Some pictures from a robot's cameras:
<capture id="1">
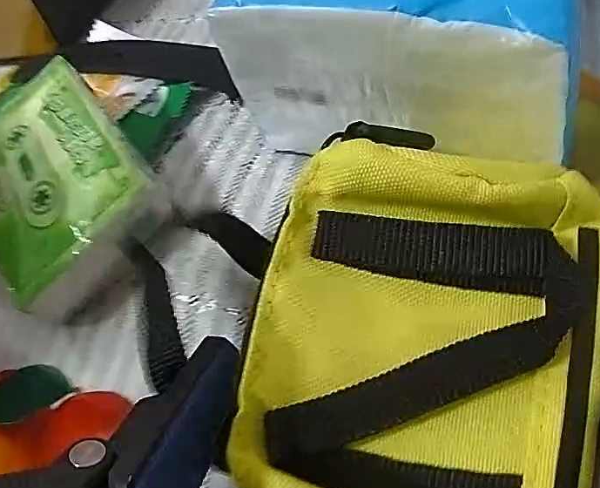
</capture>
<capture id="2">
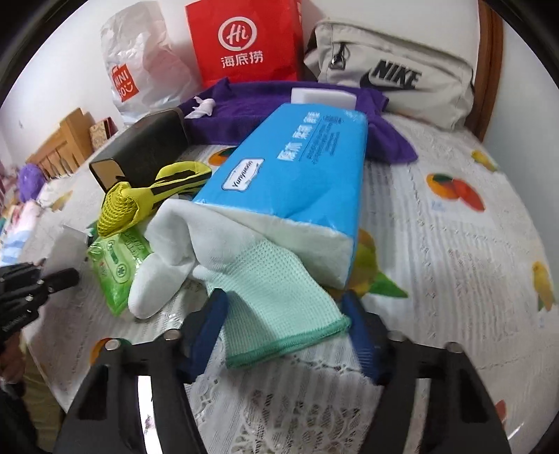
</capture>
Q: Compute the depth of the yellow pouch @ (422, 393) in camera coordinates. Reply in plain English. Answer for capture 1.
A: The yellow pouch @ (422, 393) has a depth from the camera of 3.7 inches.
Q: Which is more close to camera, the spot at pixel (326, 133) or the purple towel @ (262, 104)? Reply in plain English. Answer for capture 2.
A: Measured from the camera, the closer of the spot at pixel (326, 133) and the purple towel @ (262, 104) is the spot at pixel (326, 133).
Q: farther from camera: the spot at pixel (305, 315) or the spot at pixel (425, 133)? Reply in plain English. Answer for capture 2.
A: When the spot at pixel (305, 315) and the spot at pixel (425, 133) are compared by camera distance, the farther is the spot at pixel (425, 133).
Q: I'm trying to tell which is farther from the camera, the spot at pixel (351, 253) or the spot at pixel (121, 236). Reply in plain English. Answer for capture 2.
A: Seen from the camera, of the spot at pixel (351, 253) and the spot at pixel (121, 236) the further one is the spot at pixel (121, 236).
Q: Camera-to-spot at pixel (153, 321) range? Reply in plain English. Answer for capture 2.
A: The photo places the spot at pixel (153, 321) at a depth of 4.7 inches.
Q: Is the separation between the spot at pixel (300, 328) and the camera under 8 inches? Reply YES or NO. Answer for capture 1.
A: YES
